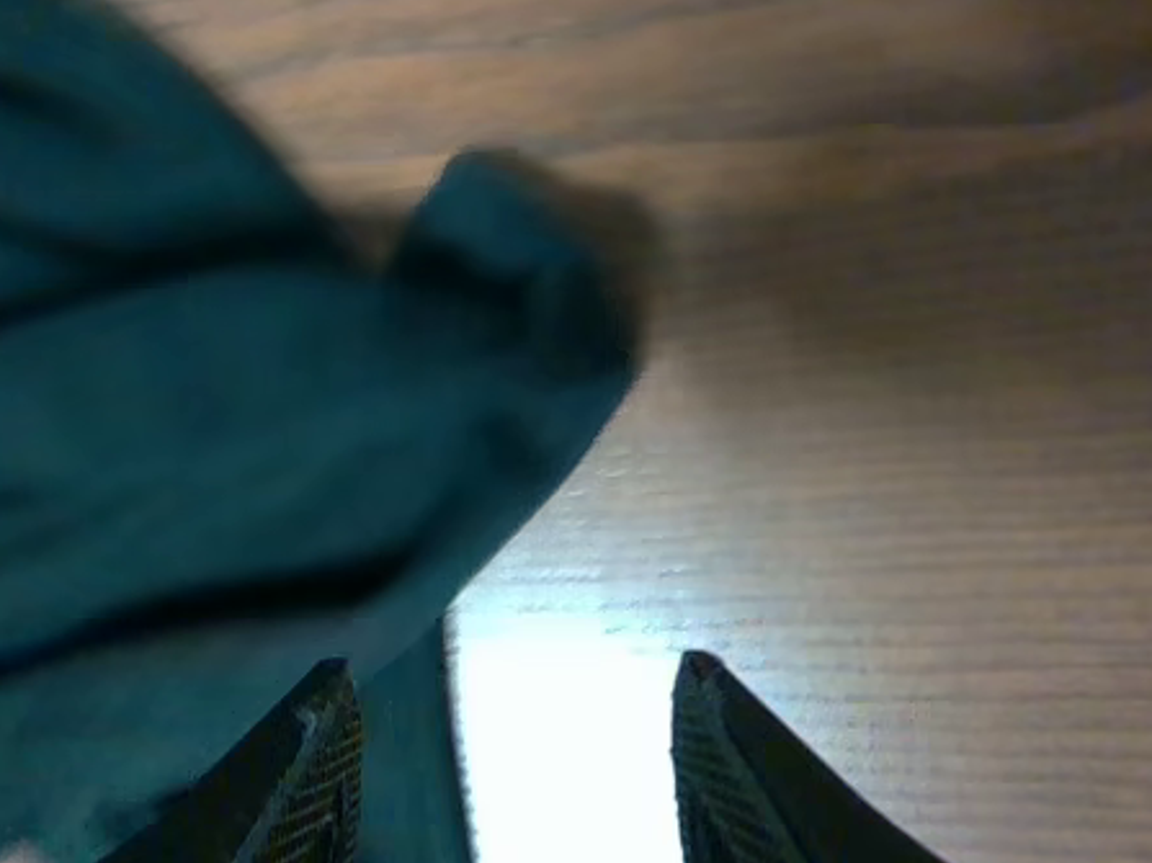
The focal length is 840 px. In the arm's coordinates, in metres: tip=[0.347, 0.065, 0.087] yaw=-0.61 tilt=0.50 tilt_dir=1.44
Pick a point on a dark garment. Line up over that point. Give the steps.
Dark garment: pixel (153, 446)
Going straight down, the gripper lands at: (618, 578)
Error right in the image ≈ -0.121 m
Error up in the image ≈ 0.029 m
Image right, in the arm's axes = (cos(yaw), sin(yaw)) = (cos(-0.61), sin(-0.61)) = (0.820, -0.573)
Image up, in the arm's axes = (-sin(yaw), cos(yaw)) = (0.573, 0.820)
Move = error right × image right + error up × image up = -0.121 × (0.820, -0.573) + 0.029 × (0.573, 0.820) = (-0.083, 0.093) m
Goal = tip + move = (0.347, 0.065) + (-0.083, 0.093) = (0.264, 0.158) m
Length of the move = √((-0.083)² + 0.093²) = 0.125 m
Already lined up (within 0.02 m)? 0.125 ≥ 0.02, so no
